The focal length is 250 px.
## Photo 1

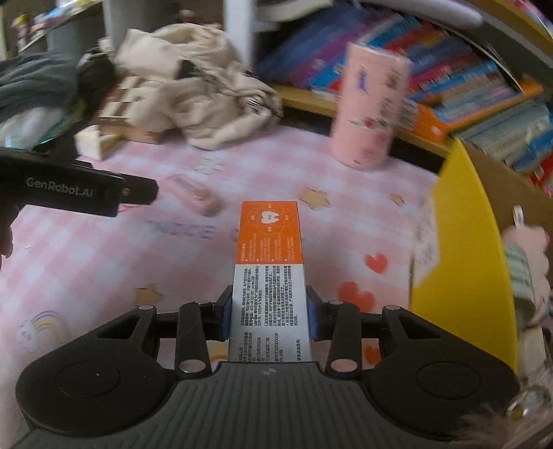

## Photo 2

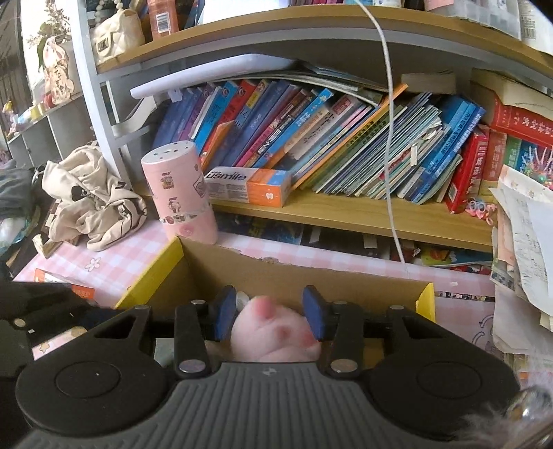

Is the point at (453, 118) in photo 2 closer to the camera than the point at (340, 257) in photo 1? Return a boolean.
false
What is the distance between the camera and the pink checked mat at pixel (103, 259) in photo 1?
223 millimeters
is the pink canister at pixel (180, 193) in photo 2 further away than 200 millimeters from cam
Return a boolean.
true
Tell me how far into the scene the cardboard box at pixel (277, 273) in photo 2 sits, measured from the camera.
223 millimeters
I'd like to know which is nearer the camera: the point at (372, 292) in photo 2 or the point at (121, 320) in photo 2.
the point at (121, 320) in photo 2
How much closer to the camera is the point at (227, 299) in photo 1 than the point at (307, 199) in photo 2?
306 millimeters
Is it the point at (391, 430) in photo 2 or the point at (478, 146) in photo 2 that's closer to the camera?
the point at (391, 430) in photo 2
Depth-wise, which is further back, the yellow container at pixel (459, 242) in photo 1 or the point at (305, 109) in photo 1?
the point at (305, 109) in photo 1
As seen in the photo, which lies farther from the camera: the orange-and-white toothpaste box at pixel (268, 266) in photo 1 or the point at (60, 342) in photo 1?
the point at (60, 342) in photo 1
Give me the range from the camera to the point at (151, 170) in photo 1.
320 millimeters
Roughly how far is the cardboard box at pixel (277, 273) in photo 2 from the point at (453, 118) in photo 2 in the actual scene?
338 millimeters
